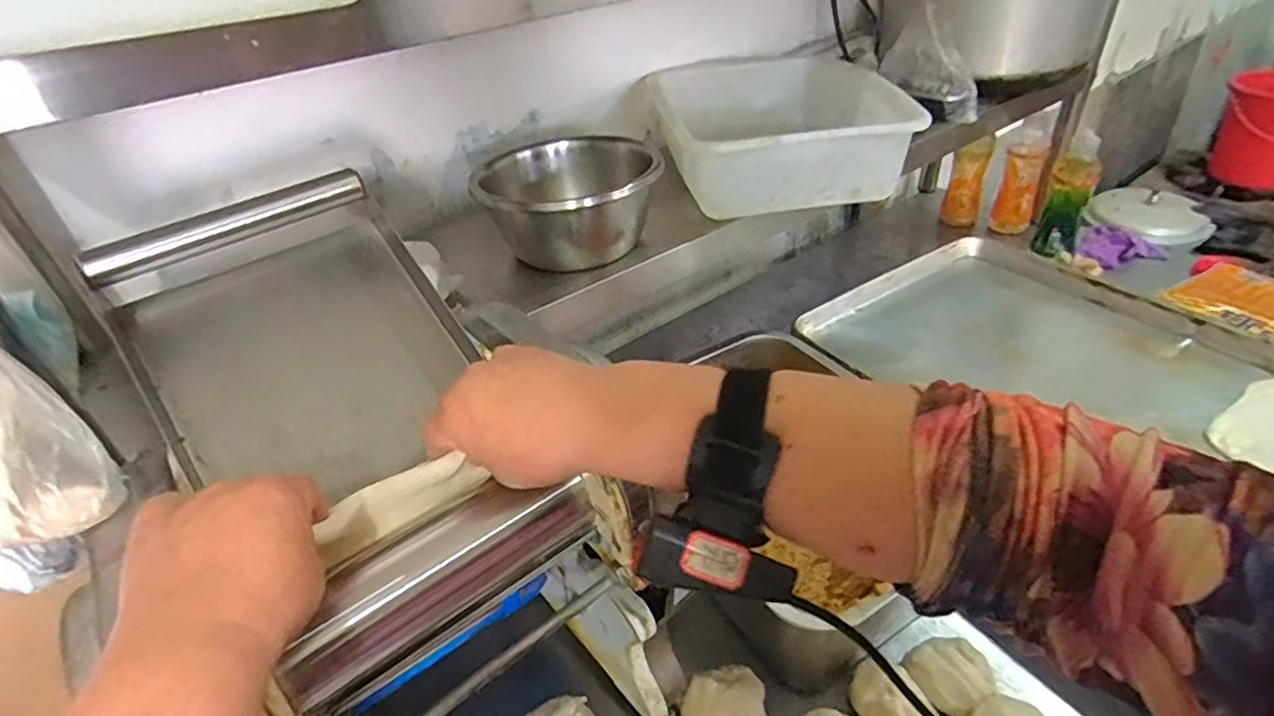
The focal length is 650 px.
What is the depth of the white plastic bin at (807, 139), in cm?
80.8
